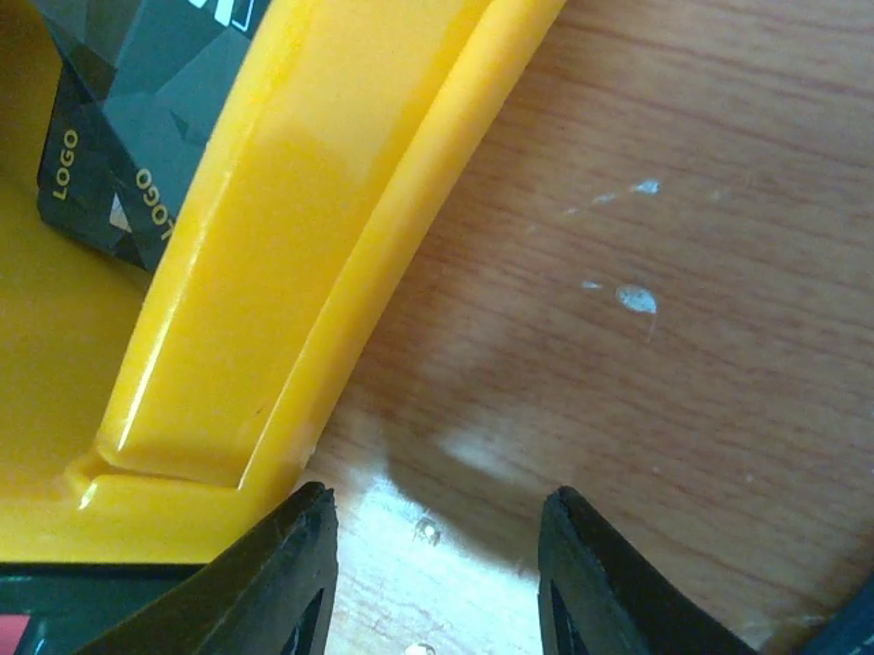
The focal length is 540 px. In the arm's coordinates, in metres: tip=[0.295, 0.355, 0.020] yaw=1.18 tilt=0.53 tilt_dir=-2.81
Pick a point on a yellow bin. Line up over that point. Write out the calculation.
Yellow bin: at (168, 401)
Spot straight below the gripper: (460, 489)
Error right in the image ≈ -0.023 m
Error up in the image ≈ 0.025 m
Image right, in the arm's axes = (cos(yaw), sin(yaw)) = (cos(1.18), sin(1.18)) = (0.381, 0.925)
Image up, in the arm's axes = (-sin(yaw), cos(yaw)) = (-0.925, 0.381)
Move = error right · image right + error up · image up = -0.023 · (0.381, 0.925) + 0.025 · (-0.925, 0.381) = (-0.032, -0.012) m
Goal = tip + move = (0.295, 0.355) + (-0.032, -0.012) = (0.263, 0.343) m
Distance to move = √((-0.032)² + (-0.012)²) = 0.034 m
Already lined up (within 0.02 m)? 0.034 ≥ 0.02, so no
